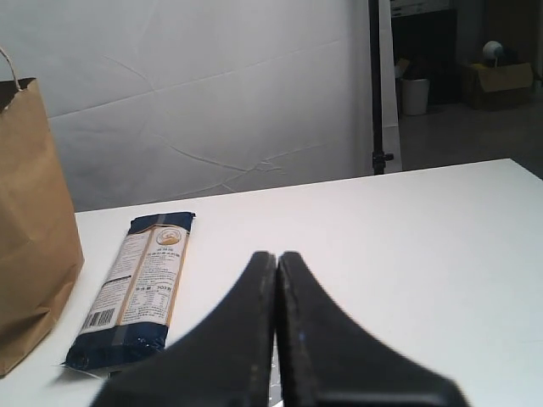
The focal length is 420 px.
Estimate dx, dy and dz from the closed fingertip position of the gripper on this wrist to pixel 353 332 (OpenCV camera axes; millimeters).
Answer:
(13, -8, -46)

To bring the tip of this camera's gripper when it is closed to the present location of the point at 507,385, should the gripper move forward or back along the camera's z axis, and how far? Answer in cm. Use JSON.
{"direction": "forward", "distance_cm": 20.4}

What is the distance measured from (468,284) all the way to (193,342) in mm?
431

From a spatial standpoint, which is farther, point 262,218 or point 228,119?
point 228,119

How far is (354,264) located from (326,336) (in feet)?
1.422

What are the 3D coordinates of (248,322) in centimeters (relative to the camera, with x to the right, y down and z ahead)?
(-0.4, 2.5, 7.7)

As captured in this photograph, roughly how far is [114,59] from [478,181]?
28.43 inches

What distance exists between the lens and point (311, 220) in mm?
602

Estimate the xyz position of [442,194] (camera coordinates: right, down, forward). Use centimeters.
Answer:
(25.4, 1.2, 62.0)

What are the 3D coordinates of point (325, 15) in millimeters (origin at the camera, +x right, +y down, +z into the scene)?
(109, -342, 841)

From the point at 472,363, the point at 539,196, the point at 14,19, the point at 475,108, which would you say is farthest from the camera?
the point at 475,108

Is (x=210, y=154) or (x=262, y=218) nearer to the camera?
(x=262, y=218)

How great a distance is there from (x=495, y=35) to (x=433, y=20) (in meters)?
0.452

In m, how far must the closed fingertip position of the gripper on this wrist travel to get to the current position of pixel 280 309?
0.024

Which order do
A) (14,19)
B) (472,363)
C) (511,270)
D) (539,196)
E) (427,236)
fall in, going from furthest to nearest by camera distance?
(14,19) > (539,196) > (427,236) > (511,270) > (472,363)

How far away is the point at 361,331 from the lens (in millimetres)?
76

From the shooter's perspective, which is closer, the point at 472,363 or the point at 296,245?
the point at 472,363

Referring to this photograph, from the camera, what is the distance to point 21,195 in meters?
0.400

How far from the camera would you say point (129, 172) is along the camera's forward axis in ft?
3.186

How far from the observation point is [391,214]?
58.9 cm

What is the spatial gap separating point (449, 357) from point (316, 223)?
10.56 inches

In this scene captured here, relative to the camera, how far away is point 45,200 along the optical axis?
17.28 inches

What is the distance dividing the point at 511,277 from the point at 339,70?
573mm

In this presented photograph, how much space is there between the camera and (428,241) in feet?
1.694

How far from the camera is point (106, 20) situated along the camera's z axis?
2.747 feet

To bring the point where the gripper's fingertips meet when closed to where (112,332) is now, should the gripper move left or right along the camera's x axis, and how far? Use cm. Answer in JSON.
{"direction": "left", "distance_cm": 15.5}

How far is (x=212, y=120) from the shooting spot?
92.7 cm
